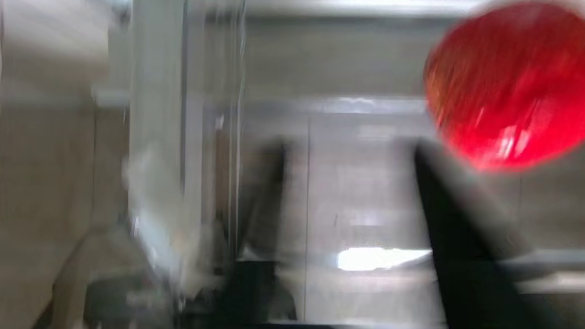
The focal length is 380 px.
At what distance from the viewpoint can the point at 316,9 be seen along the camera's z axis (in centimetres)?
30.6

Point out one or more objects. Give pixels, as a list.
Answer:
- red fruit [520, 82]

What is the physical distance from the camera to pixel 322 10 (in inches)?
12.08

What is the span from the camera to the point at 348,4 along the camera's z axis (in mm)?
299

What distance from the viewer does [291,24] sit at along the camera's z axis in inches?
12.13

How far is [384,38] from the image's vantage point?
29.9 cm

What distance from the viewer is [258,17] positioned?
0.30 metres
